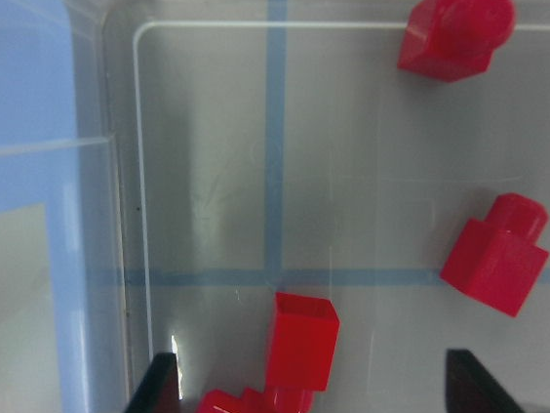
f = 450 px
> Give a pixel on a red block, and its distance along the optical axis in millimeters. Answer "not visible" if you can't see it.
column 301, row 340, 253 mm
